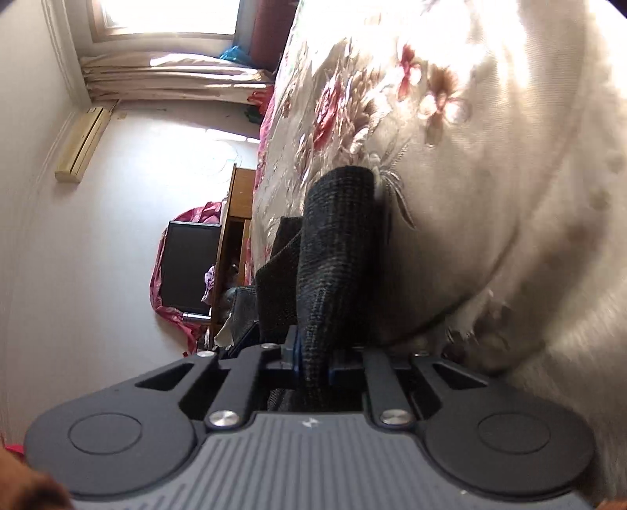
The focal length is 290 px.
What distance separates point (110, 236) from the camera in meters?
1.851

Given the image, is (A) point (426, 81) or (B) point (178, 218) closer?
(A) point (426, 81)

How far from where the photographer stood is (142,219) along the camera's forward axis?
6.437 ft

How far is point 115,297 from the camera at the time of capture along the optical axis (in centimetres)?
175.9

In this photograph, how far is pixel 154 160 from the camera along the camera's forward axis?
83.34 inches

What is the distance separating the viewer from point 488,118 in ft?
0.245

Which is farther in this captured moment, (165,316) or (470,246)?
(165,316)

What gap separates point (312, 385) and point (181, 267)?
76.32 inches

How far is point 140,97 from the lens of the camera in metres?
2.079

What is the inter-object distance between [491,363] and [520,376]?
0.013 m

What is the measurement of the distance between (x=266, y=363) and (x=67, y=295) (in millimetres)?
2367

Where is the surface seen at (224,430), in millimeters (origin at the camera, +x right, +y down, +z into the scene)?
(-17, 36, 53)

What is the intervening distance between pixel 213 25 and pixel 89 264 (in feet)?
6.976

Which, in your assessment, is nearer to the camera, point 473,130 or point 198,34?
point 473,130

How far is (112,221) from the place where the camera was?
1.885 metres

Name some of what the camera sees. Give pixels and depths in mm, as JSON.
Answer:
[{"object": "black screen", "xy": [188, 267], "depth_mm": 1845}, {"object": "wooden cabinet", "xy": [234, 219], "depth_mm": 1704}, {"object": "pants", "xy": [336, 251], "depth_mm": 108}]

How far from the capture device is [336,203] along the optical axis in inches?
4.49

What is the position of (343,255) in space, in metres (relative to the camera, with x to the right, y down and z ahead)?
(0.013, -0.002, 0.106)
